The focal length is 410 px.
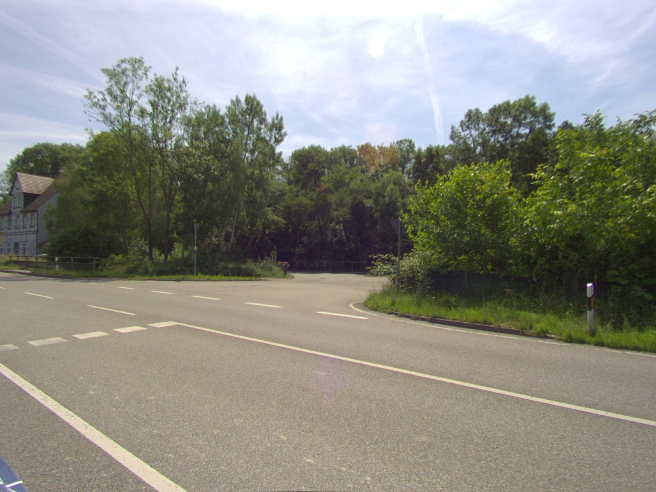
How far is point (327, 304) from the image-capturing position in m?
13.8

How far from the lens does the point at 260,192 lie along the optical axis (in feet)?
125

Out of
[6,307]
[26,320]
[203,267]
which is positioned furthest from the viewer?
[203,267]

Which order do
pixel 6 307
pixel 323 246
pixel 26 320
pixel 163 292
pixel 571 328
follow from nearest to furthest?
pixel 571 328 < pixel 26 320 < pixel 6 307 < pixel 163 292 < pixel 323 246

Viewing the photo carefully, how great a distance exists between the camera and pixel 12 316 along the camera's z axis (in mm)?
9490

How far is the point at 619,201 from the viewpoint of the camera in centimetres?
1147

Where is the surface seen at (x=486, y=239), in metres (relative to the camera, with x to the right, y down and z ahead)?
(4.66, -0.19, 12.33)

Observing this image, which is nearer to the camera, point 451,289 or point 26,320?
point 26,320

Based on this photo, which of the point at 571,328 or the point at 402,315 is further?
the point at 402,315

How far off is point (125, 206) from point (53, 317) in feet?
105

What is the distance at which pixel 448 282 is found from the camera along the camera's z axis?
43.5 feet

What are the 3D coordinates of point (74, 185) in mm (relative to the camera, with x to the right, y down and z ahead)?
(-28069, -6558, 43772)

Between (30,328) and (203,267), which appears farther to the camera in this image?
(203,267)

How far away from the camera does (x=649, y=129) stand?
417 inches

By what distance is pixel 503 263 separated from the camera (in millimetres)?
13254

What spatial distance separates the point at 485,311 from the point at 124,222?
42.4 meters

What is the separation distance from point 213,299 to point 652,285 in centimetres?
1210

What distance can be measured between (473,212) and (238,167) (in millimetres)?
21026

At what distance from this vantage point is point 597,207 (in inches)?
452

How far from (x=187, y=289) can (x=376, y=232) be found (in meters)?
27.9

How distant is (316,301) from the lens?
14944mm

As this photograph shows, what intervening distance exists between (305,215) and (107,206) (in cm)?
1904

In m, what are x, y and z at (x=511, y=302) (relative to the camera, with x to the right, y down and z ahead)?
(4.64, 1.39, 10.69)
